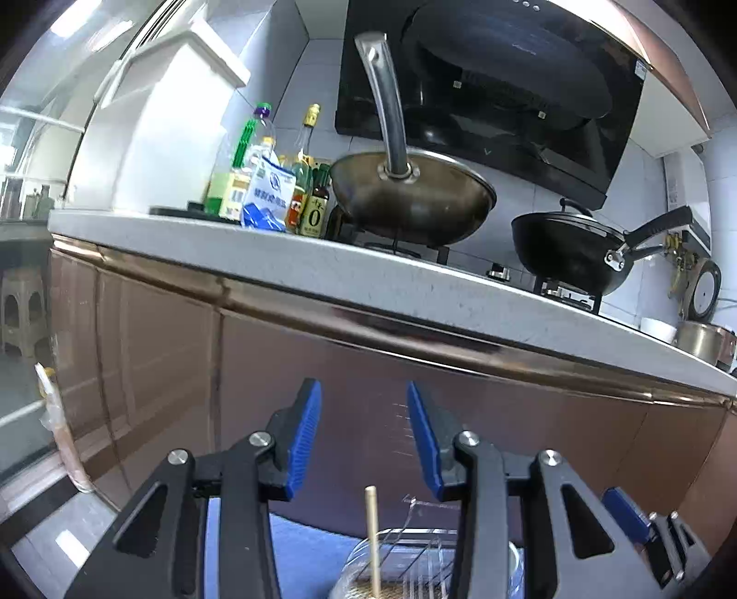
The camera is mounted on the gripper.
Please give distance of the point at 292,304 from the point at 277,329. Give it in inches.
1.1 inches
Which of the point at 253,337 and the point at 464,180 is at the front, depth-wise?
The point at 253,337
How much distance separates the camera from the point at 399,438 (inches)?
9.9 inches
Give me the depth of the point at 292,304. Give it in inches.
9.5 inches
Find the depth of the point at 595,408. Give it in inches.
8.9 inches
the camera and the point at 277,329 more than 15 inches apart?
Nope
